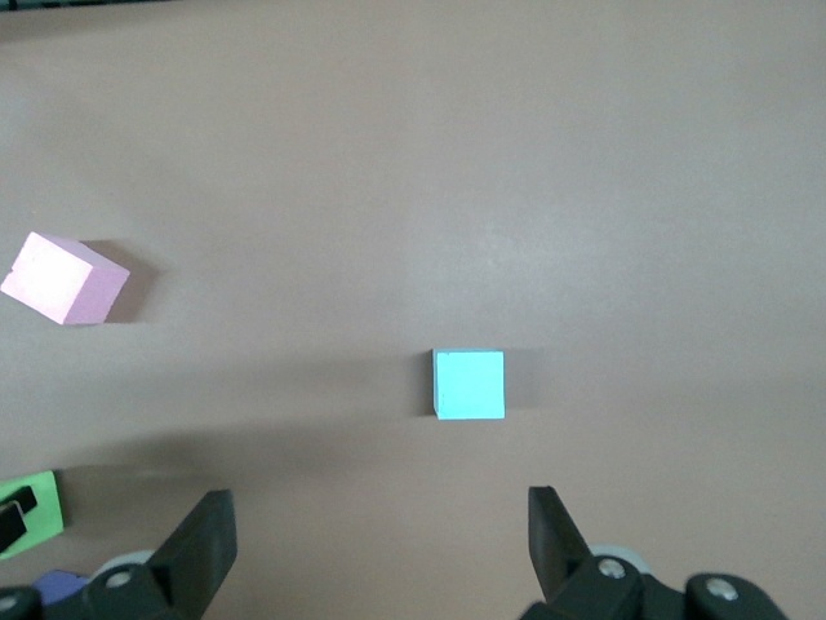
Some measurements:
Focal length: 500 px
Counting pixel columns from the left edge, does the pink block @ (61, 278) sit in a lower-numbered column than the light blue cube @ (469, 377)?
Yes.
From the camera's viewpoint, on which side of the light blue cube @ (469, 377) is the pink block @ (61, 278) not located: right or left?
Right.
